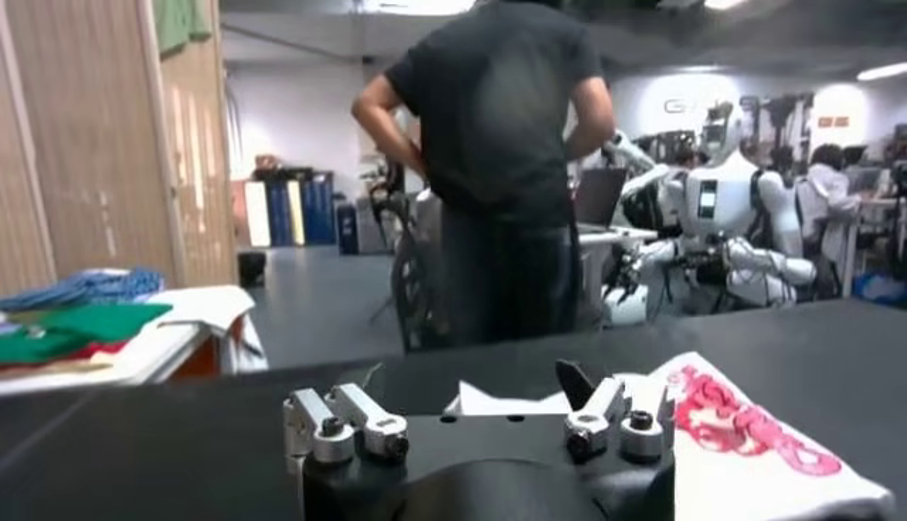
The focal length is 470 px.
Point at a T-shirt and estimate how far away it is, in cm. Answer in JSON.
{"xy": [486, 78], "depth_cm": 109.0}
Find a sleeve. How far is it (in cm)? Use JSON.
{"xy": [401, 75], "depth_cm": 122.2}
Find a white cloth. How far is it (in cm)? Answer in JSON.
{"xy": [213, 306], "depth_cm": 98.6}
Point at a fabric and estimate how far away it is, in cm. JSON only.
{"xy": [180, 24], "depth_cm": 218.4}
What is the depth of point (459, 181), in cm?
114.2
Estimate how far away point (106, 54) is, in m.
1.803
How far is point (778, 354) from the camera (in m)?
0.595
